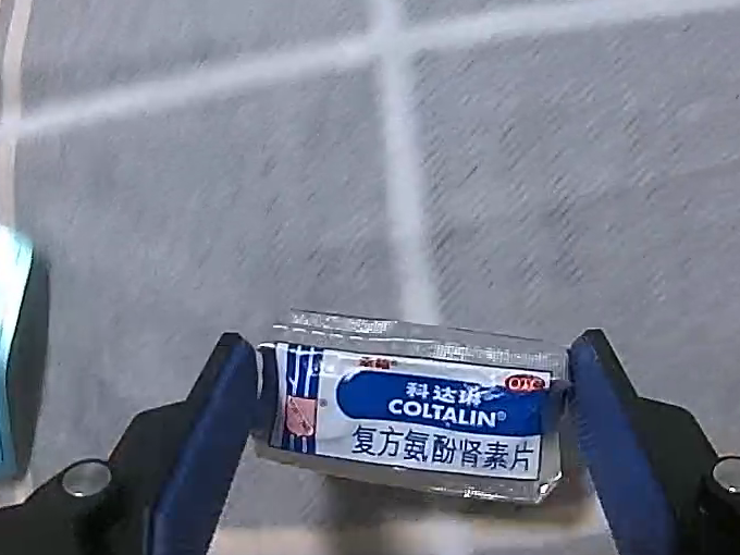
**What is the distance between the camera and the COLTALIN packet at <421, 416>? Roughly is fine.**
0.11 m

